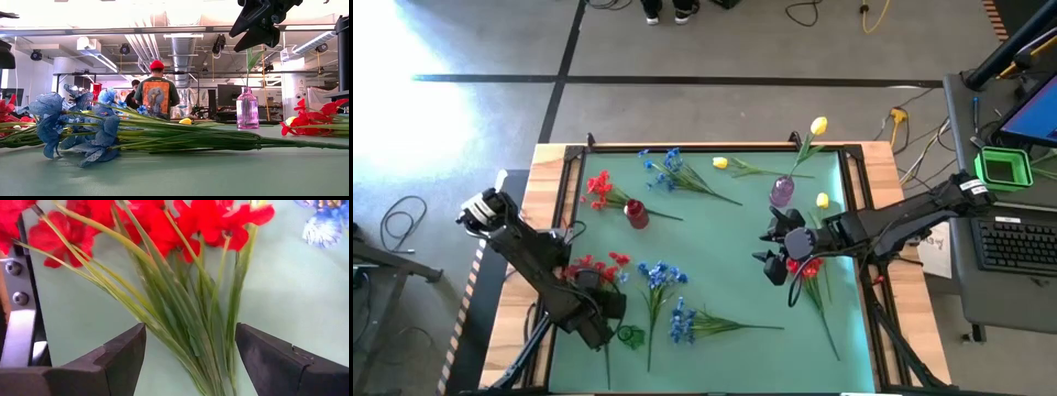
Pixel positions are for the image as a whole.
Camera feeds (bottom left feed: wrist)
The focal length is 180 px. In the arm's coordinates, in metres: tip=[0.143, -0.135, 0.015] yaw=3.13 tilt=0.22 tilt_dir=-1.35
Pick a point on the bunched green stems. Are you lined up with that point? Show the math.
Bunched green stems: at (188, 331)
Where the gripper would land: (191, 323)
Offset right in the picture ~ -0.003 m
Offset up in the picture ~ -0.005 m
Picture right, in the arm's axes = (cos(yaw), sin(yaw)) = (cos(3.13), sin(3.13)) = (-1.000, 0.012)
Picture up, in the arm's axes = (-sin(yaw), cos(yaw)) = (-0.012, -1.000)
Move = offset right * picture right + offset up * picture up = -0.003 * (-1.000, 0.012) + (-0.005) * (-0.012, -1.000) = (0.003, 0.005) m
Target = tip + move = (0.143, -0.135) + (0.003, 0.005) = (0.146, -0.130) m
Length of the move = sqrt(0.003**2 + 0.005**2) = 0.006 m
Lined up (within 0.02 m)? 0.006 < 0.02, so yes
